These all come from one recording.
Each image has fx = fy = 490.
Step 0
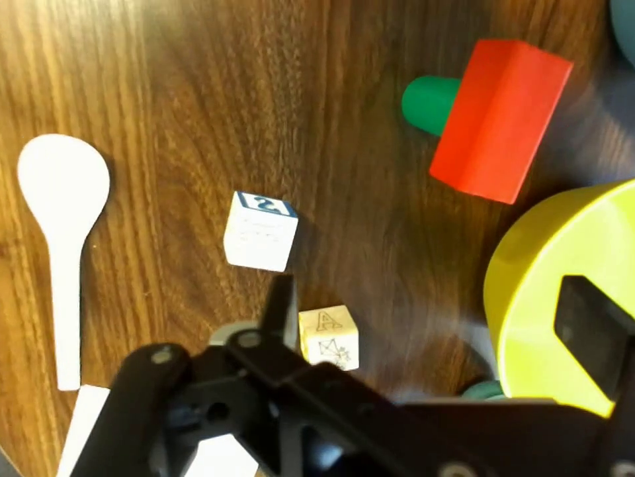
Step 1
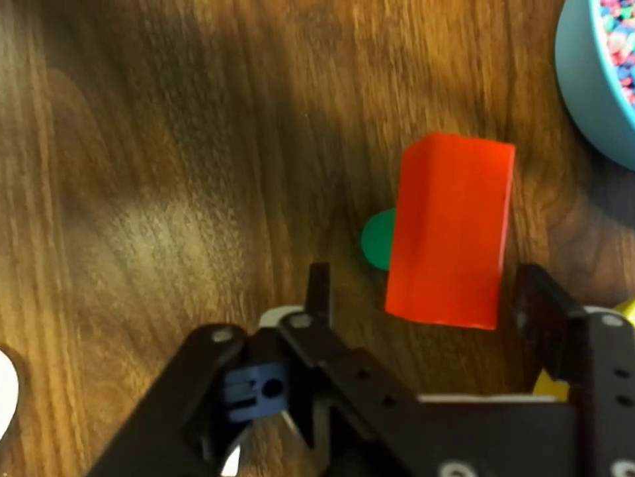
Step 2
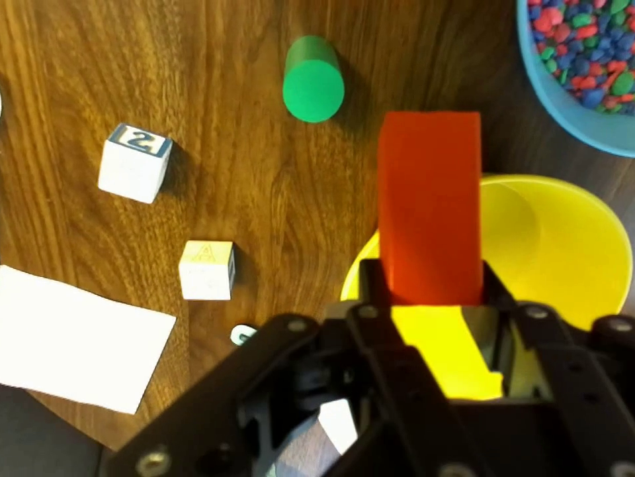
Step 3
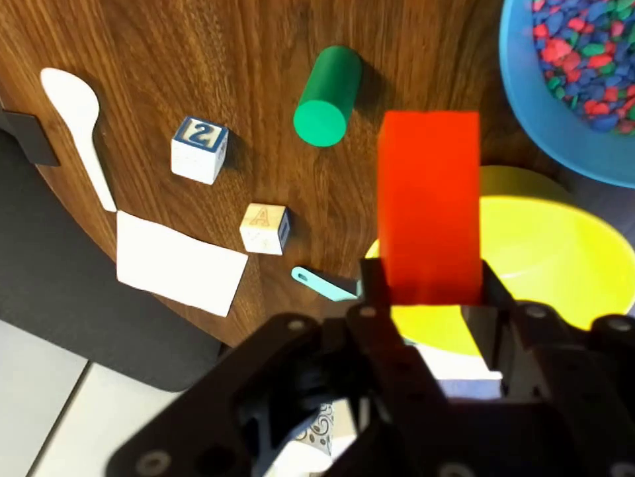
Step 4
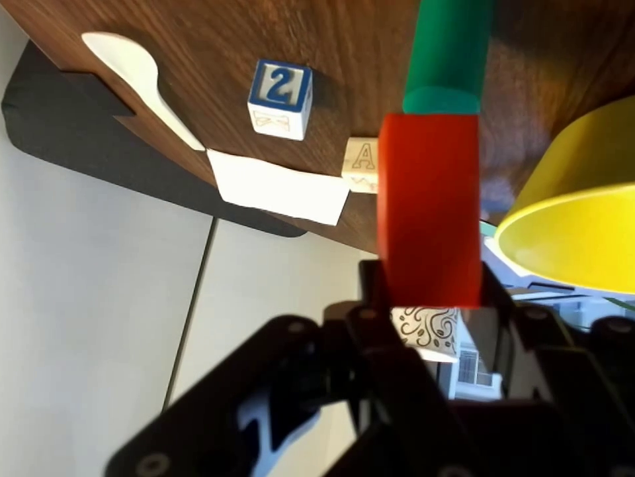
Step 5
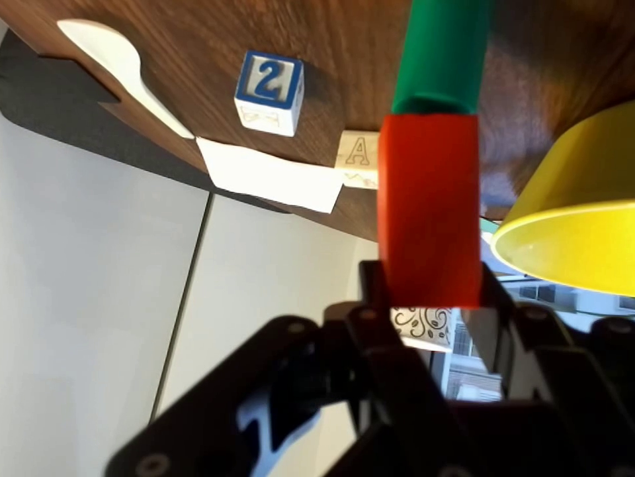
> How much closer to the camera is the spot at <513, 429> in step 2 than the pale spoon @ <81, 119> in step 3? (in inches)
10.6
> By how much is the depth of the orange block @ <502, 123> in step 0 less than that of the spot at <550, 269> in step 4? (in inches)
5.2
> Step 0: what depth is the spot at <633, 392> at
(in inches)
3.5
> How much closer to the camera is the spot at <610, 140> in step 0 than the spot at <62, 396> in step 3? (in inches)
48.3
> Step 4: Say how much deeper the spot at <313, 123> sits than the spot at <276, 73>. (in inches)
2.3
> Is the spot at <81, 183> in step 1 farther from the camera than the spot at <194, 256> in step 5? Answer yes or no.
No
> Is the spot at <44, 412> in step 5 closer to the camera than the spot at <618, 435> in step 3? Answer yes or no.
No
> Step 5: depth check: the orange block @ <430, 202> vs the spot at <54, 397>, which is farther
spot at <54, 397>
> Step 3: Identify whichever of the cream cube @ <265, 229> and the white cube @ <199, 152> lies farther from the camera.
cream cube
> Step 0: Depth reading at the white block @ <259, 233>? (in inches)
9.7
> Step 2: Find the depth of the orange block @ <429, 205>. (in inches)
5.9
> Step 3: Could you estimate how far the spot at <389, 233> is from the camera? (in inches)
6.0
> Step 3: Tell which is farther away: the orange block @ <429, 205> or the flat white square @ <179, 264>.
flat white square
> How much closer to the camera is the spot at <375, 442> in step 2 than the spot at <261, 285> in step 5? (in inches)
66.9
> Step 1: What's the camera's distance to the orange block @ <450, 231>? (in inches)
5.9
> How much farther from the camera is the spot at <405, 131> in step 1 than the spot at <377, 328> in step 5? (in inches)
4.9
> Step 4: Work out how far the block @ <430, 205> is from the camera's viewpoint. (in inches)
5.9
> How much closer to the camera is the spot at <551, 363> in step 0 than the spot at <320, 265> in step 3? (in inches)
4.1
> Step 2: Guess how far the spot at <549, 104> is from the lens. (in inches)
8.8
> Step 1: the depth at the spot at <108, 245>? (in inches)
8.6
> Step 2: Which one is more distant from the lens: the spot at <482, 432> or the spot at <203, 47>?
spot at <203, 47>
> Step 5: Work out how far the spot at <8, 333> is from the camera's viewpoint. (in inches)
56.4
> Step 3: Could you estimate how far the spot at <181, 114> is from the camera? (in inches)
13.6
